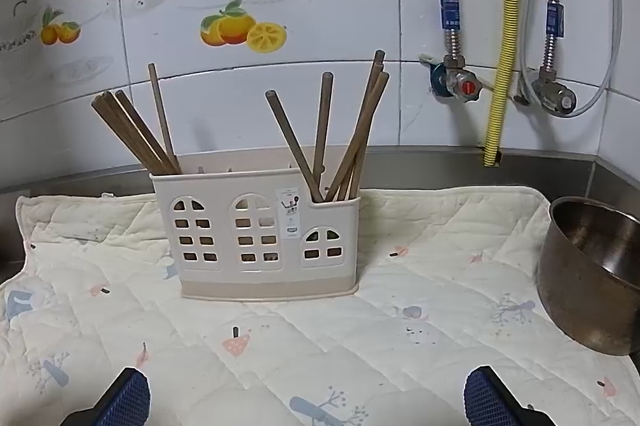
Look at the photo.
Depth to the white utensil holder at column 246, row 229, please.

36.1 centimeters

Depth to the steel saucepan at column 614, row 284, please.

25.5 centimeters

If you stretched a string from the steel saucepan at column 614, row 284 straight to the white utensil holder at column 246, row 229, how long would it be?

33.7 centimeters

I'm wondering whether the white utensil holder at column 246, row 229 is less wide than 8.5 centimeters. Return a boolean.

false

